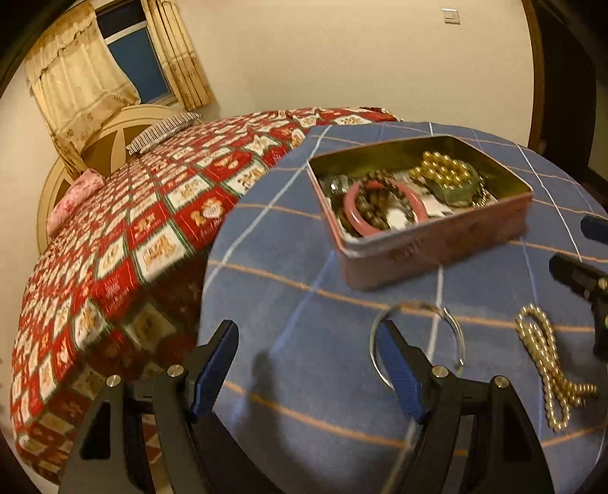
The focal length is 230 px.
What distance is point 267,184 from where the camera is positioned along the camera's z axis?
30.1cm

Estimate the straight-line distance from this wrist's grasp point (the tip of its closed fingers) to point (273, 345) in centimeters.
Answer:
3.1

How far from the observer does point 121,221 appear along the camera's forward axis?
1.300ft

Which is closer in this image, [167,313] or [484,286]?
[484,286]

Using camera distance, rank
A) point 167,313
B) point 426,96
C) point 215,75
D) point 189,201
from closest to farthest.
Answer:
1. point 167,313
2. point 189,201
3. point 426,96
4. point 215,75

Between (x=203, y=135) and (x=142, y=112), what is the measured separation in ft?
4.274

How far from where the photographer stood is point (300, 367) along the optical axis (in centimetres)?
12.9

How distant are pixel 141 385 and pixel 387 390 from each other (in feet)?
0.392

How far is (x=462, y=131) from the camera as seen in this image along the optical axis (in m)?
0.332

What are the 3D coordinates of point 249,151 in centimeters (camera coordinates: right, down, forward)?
(-11.3, -21.8, 41.7)

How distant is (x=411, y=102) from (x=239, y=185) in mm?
1352

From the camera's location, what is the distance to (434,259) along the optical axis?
0.158 m

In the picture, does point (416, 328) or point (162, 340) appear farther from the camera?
point (162, 340)

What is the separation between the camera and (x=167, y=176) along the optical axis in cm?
52.0

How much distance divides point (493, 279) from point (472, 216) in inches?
2.18

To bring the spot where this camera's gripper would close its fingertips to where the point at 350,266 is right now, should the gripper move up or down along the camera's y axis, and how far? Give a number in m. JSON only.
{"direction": "up", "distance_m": 0.031}

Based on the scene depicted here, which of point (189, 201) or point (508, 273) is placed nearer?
point (508, 273)

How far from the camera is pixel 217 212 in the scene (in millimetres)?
321

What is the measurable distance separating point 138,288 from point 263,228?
206mm

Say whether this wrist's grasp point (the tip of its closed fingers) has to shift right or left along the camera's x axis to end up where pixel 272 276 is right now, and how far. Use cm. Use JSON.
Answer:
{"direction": "left", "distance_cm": 2.7}

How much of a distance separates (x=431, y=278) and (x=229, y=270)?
0.556 feet

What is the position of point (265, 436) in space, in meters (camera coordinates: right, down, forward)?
(-0.023, 0.096, 0.100)

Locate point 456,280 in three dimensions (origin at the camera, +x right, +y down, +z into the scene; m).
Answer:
(0.115, 0.014, 0.153)

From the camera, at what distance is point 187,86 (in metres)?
1.434

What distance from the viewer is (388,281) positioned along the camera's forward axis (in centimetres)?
16.5

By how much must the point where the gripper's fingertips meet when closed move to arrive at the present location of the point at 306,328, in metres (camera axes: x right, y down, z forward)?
(0.000, 0.009, 0.019)

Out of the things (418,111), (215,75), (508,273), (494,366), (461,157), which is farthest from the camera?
(215,75)
